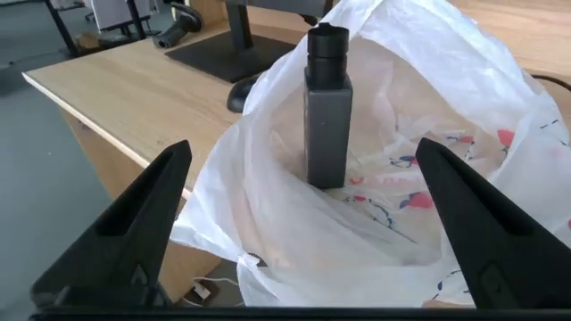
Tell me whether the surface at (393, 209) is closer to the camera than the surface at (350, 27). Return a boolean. True
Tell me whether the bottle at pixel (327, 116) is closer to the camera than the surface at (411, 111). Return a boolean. True
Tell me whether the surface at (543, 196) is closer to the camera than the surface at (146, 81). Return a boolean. True
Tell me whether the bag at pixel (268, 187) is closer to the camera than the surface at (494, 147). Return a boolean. True
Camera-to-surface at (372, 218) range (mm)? 249 mm
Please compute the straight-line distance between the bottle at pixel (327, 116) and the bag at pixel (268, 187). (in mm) 73 mm
